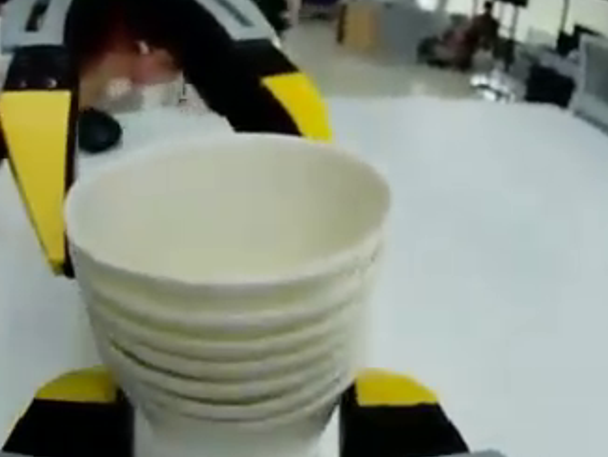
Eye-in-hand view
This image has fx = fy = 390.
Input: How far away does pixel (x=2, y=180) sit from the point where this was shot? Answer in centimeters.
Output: Relative to the camera, pixel (x=2, y=180) sits at a depth of 32.5 cm.
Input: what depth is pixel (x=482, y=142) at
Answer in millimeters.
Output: In this image, the depth of pixel (x=482, y=142) is roughly 551 mm.
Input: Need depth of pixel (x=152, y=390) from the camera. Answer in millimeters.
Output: Relative to the camera, pixel (x=152, y=390) sits at a depth of 68 mm.
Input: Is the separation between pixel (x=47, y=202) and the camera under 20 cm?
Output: yes
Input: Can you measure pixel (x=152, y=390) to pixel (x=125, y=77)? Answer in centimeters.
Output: The distance separating pixel (x=152, y=390) and pixel (x=125, y=77) is roughly 15.3 cm.
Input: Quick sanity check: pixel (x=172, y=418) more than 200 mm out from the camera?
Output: no
